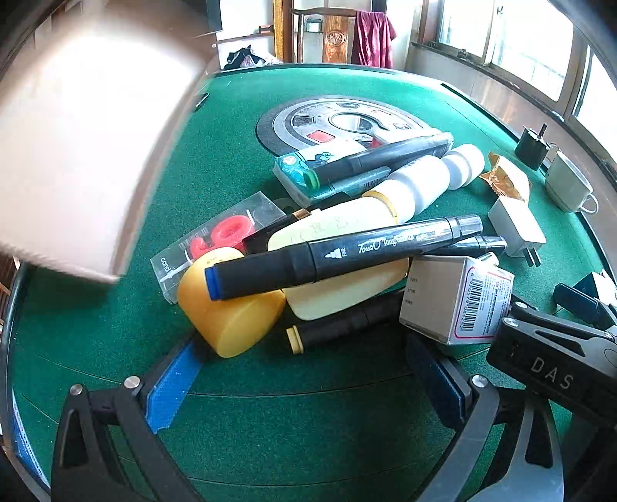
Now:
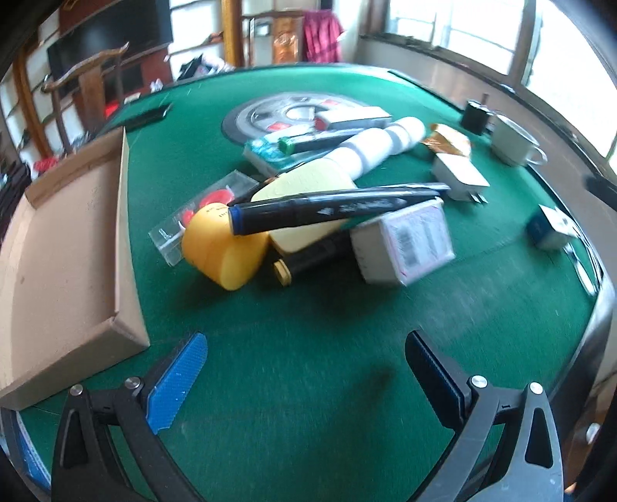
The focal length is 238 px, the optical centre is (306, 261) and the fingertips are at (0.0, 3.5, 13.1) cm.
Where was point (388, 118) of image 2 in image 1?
[446, 144]
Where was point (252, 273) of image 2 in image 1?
[261, 335]
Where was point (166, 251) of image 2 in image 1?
[167, 287]
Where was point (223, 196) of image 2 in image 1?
[240, 225]
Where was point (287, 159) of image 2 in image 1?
[319, 188]
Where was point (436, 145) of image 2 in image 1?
[495, 182]
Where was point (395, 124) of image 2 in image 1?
[454, 153]
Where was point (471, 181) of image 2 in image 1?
[530, 237]
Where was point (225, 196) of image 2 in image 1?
[243, 225]
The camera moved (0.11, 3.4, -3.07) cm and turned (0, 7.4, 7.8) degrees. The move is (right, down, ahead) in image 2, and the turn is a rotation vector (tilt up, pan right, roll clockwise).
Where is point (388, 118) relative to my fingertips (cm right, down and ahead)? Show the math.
In image 1: (446, 144)
Lens distortion: large, but it has little effect on this depth
Corrected for the turn = (446, 144) rotated by (0, -7.4, -7.8) degrees = (392, 136)
Parallax in y = 136 - 118 = 18 px
Pixels from centre = 136 - 261 = -125 px
Depth = (focal length * move down - pixels from centre * move ahead) / parallax = (238 * 3.4 - (-125) * (-3.07)) / 18 = (809.2 - 383.75) / 18 = 425.45 / 18 = 23.6 cm
Right of the camera ~ 9.8 cm
Down from the camera ~ -17.0 cm
From the fingertips = (right, down, depth) - fingertips = (9.8, -17.0, 23.6) - (0.0, 3.5, 13.1) = (9.8, -20.5, 10.5) cm
Is that point where the fingertips would close? no
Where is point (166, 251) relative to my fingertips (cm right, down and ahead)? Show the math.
In image 1: (167, 287)
Lens distortion: too large to triangulate
Estimated depth ~ 14.3 cm
Right of the camera ~ -9.6 cm
Down from the camera ~ -0.6 cm
From the fingertips = (right, down, depth) - fingertips = (-9.6, -0.6, 14.3) - (0.0, 3.5, 13.1) = (-9.6, -4.1, 1.2) cm
Is that point where the fingertips would close? no
